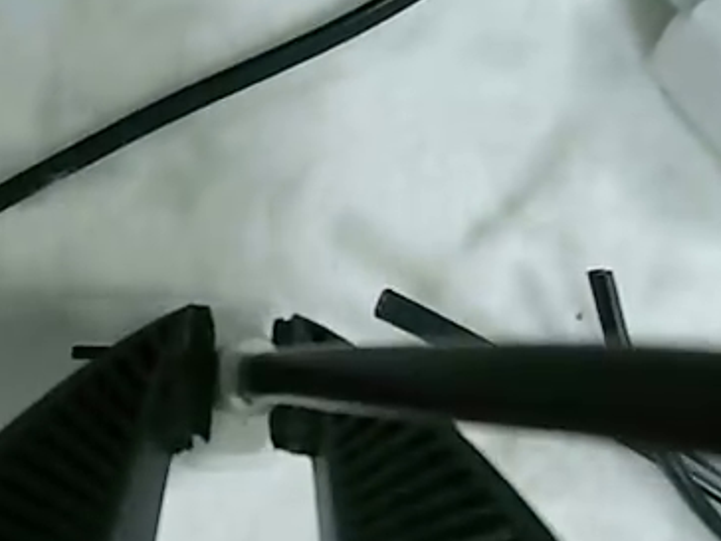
The white plug near <236, 425> is how far from the camera (m)? Number only.
Answer:
0.134
What's the camera depth reading for the point at <486, 96> (m)? Number only.
Answer:
0.144
Camera distance of the point at <250, 244> (m)? Number only.
Answer:
0.139
Could you tell me how far apart the point at <228, 427> and the point at <56, 397> really are (m)? Number only.
Answer:
0.031
